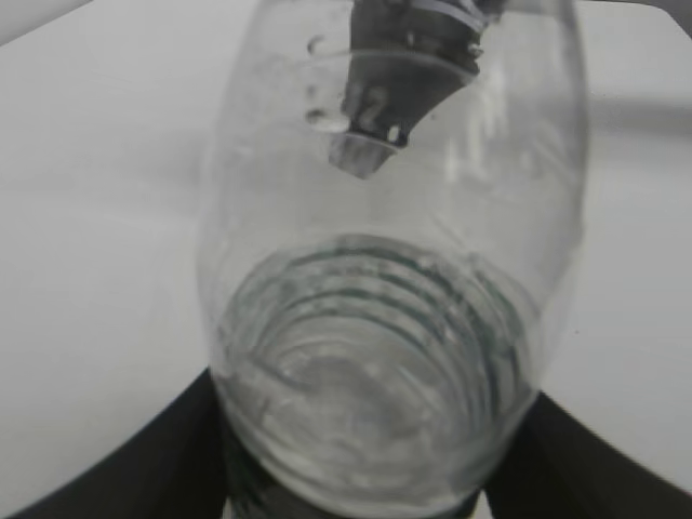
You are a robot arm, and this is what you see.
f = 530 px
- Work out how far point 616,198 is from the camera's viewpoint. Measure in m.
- about 0.268m
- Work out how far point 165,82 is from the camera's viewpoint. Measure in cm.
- about 37.2cm
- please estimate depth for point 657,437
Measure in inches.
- about 6.6in
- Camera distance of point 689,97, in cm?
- about 35.6cm
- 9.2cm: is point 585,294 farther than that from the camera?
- yes
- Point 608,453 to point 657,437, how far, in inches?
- about 4.3in
